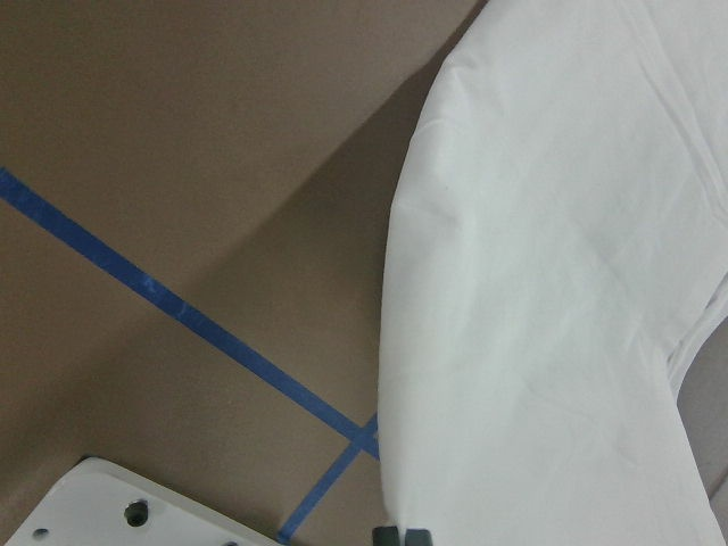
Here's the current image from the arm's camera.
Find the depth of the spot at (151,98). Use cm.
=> 23.3 centimetres
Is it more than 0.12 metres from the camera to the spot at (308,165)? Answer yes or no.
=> yes
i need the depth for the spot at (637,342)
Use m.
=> 0.399 metres
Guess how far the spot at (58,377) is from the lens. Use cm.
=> 24.4 centimetres
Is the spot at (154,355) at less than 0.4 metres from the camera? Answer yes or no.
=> yes
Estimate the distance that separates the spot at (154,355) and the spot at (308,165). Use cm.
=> 12.2 centimetres
